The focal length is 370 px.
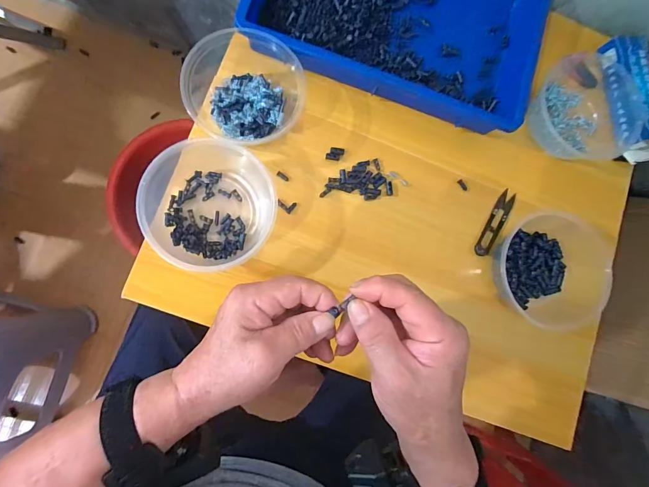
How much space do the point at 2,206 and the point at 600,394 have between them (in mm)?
1482

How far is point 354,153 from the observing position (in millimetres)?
483

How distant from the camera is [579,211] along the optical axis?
20.89 inches

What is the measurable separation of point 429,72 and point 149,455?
0.513m

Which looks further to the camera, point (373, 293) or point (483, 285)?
point (483, 285)

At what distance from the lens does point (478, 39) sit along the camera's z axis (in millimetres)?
522

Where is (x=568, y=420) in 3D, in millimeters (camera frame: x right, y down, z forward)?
(311, 226, 481)

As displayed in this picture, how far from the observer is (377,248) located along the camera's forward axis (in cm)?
47.8

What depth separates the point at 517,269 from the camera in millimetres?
480

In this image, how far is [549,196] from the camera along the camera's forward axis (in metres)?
0.544

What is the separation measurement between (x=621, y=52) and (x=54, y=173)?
1142 mm

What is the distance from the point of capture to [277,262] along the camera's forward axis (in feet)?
1.481

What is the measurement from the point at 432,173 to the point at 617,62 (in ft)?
1.006

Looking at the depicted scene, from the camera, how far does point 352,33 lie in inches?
19.02

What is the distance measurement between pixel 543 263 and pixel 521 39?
0.974 feet

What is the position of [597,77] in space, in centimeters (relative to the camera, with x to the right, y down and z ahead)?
(38.1, -23.2, 52.9)

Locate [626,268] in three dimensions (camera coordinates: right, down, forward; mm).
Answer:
(656, 56, 825)

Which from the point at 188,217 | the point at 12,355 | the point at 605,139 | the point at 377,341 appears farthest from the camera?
the point at 12,355

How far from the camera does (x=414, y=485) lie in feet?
0.911

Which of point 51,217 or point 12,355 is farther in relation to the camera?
point 51,217

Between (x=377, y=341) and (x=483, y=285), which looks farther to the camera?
(x=483, y=285)

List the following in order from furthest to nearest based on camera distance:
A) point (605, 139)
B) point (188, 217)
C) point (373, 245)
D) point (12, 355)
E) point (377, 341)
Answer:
point (12, 355) → point (605, 139) → point (373, 245) → point (188, 217) → point (377, 341)
